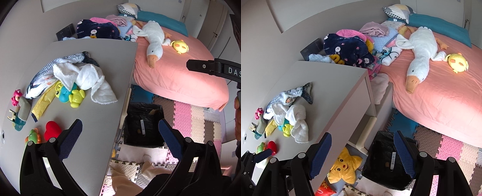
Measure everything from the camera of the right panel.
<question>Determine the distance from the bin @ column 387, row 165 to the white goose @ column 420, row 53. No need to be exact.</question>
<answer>About 0.90 m.</answer>
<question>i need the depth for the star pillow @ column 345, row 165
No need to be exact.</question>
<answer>About 0.74 m.</answer>
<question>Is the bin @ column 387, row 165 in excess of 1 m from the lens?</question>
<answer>No.</answer>
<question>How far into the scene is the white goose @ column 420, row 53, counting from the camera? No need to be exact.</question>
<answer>About 0.65 m.</answer>
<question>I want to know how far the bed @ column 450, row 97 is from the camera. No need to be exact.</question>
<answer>About 0.52 m.</answer>
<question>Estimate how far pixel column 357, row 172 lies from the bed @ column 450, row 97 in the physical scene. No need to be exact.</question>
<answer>About 0.93 m.</answer>
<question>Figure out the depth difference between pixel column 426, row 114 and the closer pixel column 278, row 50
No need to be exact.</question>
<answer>About 0.28 m.</answer>
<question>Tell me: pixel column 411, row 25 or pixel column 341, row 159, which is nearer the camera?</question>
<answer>Pixel column 341, row 159.</answer>
